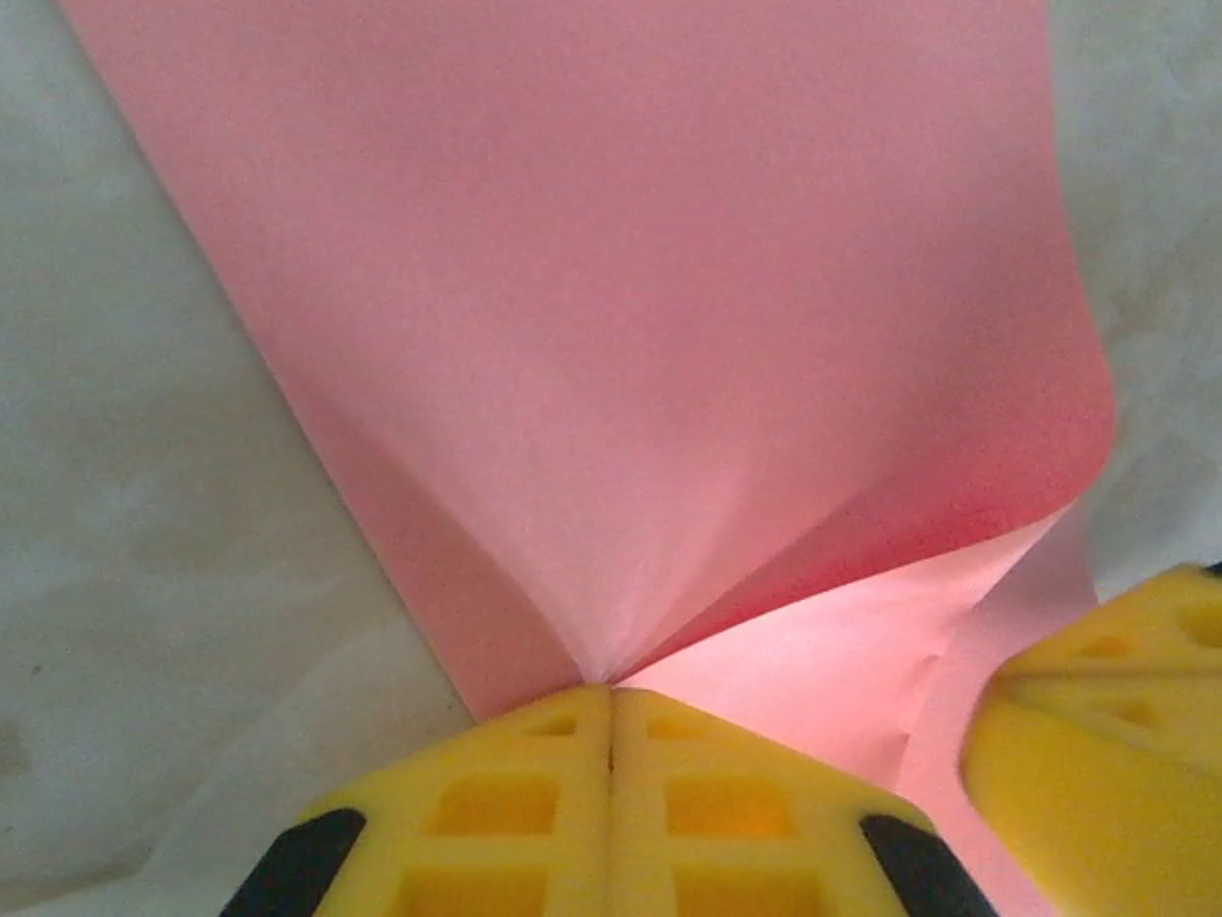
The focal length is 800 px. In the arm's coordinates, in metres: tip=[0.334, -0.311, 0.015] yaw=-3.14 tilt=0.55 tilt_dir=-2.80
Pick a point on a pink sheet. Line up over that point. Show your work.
Pink sheet: at (647, 265)
Spot straight below the gripper: (608, 724)
Error right in the picture ≈ 0.003 m
Error up in the picture ≈ 0.053 m
Picture right, in the arm's axes = (cos(yaw), sin(yaw)) = (cos(-3.14), sin(-3.14)) = (-1.000, -0.002)
Picture up, in the arm's axes = (-sin(yaw), cos(yaw)) = (0.002, -1.000)
Move = error right × picture right + error up × picture up = 0.003 × (-1.000, -0.002) + 0.053 × (0.002, -1.000) = (-0.003, -0.053) m
Goal = tip + move = (0.334, -0.311) + (-0.003, -0.053) = (0.331, -0.364) m
Distance to move = √((-0.003)² + (-0.053)²) = 0.053 m
Lined up before the move (within 0.02 m)? 0.053 ≥ 0.02, so no
